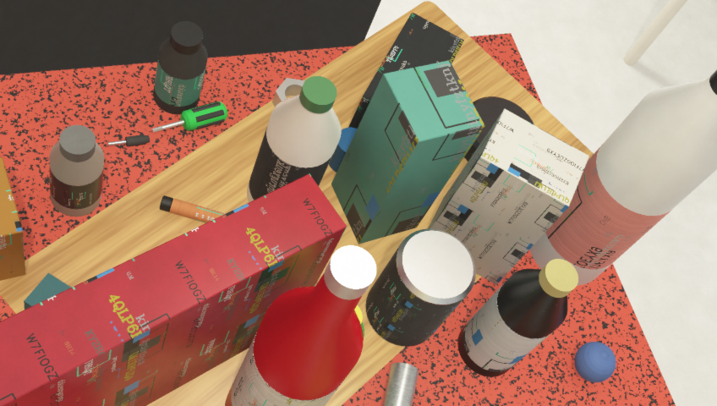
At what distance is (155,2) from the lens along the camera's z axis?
1380 mm

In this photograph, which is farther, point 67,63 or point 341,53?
point 67,63

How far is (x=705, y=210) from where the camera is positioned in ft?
6.46

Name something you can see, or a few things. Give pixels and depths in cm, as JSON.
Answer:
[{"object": "can", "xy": [420, 287], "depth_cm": 83.8}, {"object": "plug", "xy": [132, 140], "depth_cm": 95.0}]

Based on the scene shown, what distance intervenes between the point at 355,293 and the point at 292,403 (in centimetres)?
15.5

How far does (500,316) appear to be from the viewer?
2.809 ft

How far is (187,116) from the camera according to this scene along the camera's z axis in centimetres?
96.6

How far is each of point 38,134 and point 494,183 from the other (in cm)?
43.8

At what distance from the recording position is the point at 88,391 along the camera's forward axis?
700mm

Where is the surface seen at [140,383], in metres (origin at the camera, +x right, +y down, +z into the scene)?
(-0.172, 0.143, 0.767)

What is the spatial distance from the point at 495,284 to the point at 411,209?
126 mm

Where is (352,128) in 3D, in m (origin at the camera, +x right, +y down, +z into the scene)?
(-0.006, -0.076, 0.988)

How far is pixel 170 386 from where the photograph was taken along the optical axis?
832mm

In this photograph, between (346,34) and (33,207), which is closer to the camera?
(33,207)

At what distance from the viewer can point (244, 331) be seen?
0.83 m

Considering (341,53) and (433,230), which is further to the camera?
(341,53)

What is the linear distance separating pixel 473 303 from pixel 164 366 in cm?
34.0

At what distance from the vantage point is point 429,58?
39.66 inches
